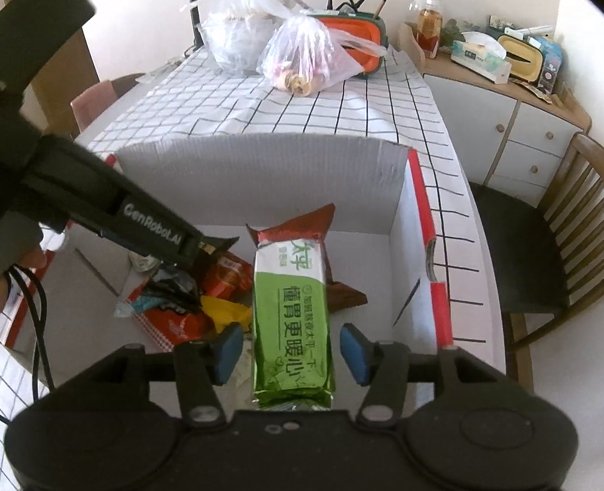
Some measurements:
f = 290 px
- Give the 3D distance separating the green cracker pack at (292,328) and point (313,181). [inches]
- Roughly 5.7 inches.
- Give the depth of point (76,86) relative to the camera. [inches]
- Somewhere near 58.9 inches.
- The green cracker pack at (292,328) or point (313,181): which one is nearer the camera?
- Should be the green cracker pack at (292,328).
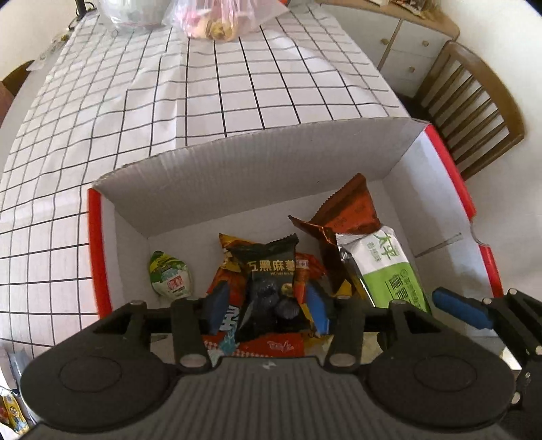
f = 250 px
- Give the 3D distance separating the black sesame packet at (267,288) and the bench at (169,101). [inches]
- Roughly 11.1 inches.
- Give the depth of the black sesame packet at (267,288) relative to the camera. [inches]
- Somewhere near 6.6 inches.
- Point (111,284) or the white box at (236,162): which one is nearer the camera?
- Should be point (111,284).
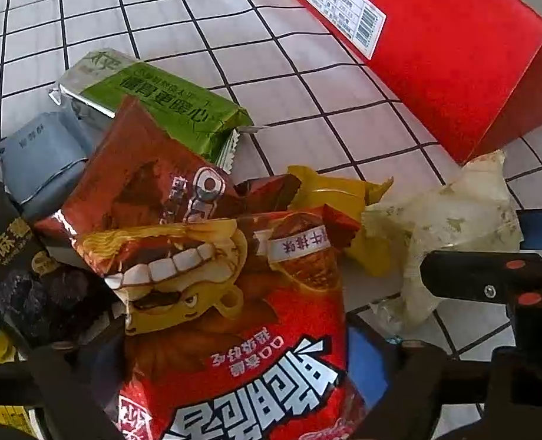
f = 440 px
- Give the 3D distance separating the black packet at (18,271) and point (62,161). [inches]
- Roughly 2.4 inches.
- Give the depth of the open red box at (448,49) relative to the camera. [inches]
- Somewhere near 8.6 inches.
- The black packet at (18,271) or point (463,45): which one is nearer the camera?
- Should be the black packet at (18,271).
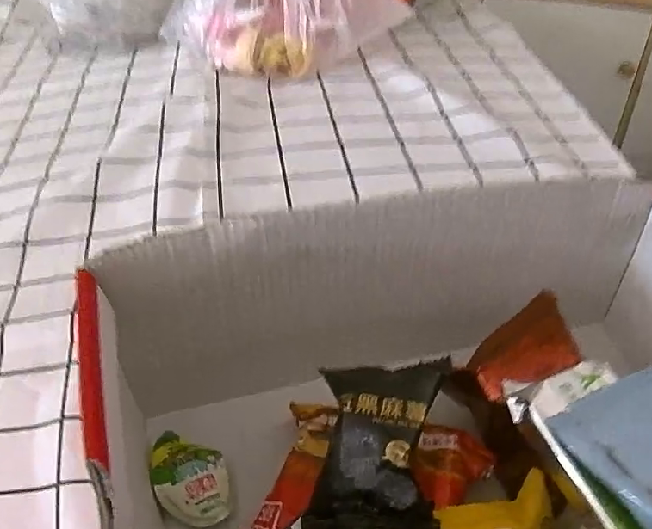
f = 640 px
- Give the 3D distance separating the black packet at (377,455) and the cardboard box at (366,267). [inches]
- Roughly 3.5 inches.
- Give the depth of the small green-and-white packet at (193,481) relative to the camera. [inches]
- Somewhere near 10.7 inches.
- The black packet at (377,455) or point (504,454): which one is nearer the camera?
- Should be the black packet at (377,455).
